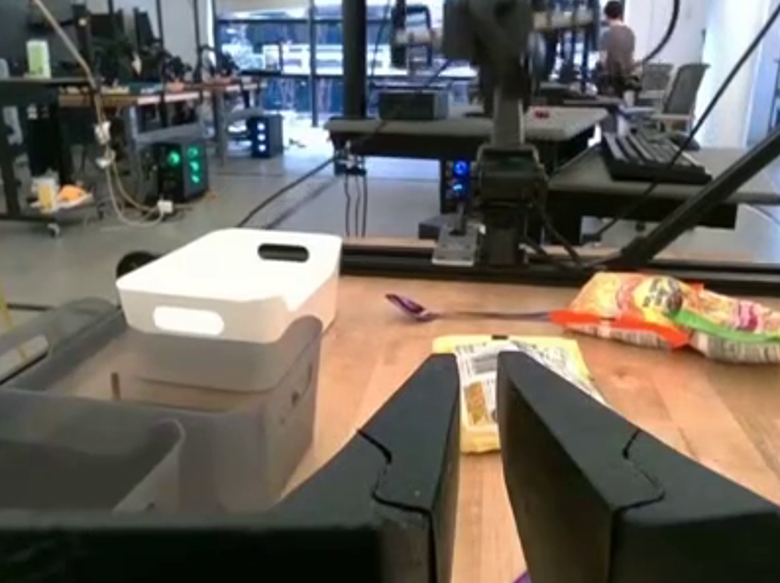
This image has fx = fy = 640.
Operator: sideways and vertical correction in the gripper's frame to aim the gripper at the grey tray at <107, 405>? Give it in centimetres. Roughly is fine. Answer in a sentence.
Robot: To line the gripper up with the grey tray at <107, 405> in its own frame, it should move 16 centimetres to the left and 12 centimetres down.
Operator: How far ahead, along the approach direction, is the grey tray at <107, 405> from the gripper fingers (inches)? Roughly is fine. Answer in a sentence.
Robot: Along the gripper's pointing direction, the grey tray at <107, 405> lies ahead of the fingertips by 7 inches.
